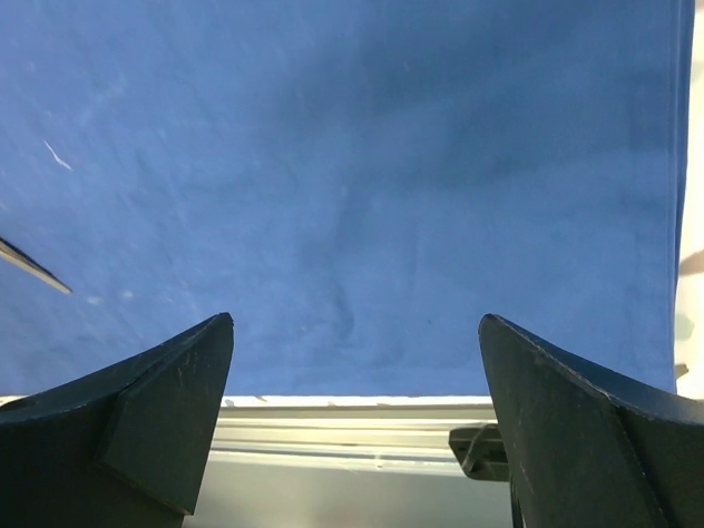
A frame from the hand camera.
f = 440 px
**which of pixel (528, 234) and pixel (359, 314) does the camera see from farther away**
pixel (359, 314)

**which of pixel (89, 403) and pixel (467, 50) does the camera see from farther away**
pixel (467, 50)

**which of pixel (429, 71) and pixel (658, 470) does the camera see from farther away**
pixel (429, 71)

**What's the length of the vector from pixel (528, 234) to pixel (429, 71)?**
0.090 meters

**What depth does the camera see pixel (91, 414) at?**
0.072 meters

